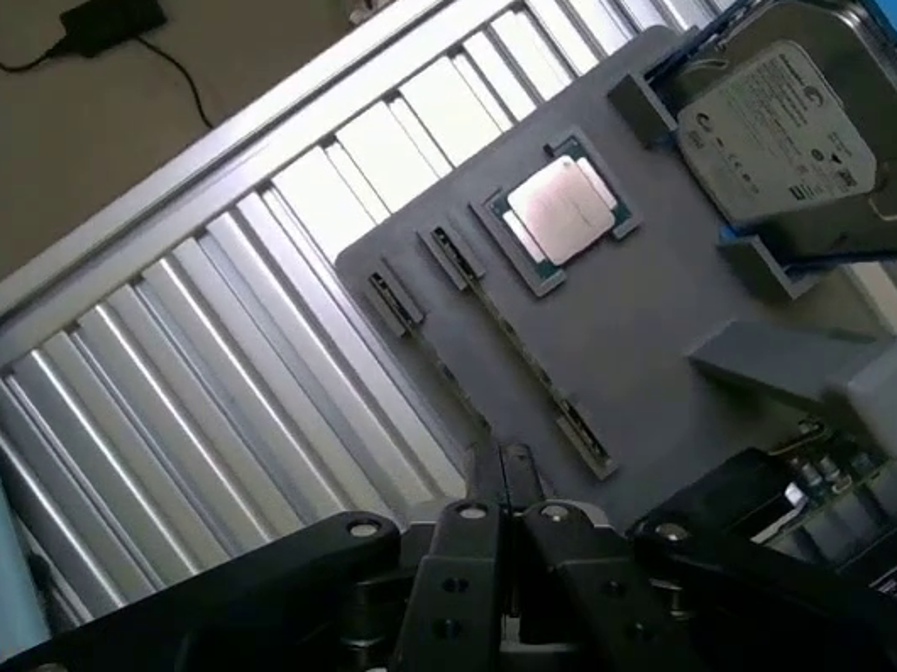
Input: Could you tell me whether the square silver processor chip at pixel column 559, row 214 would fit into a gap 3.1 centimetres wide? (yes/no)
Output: No
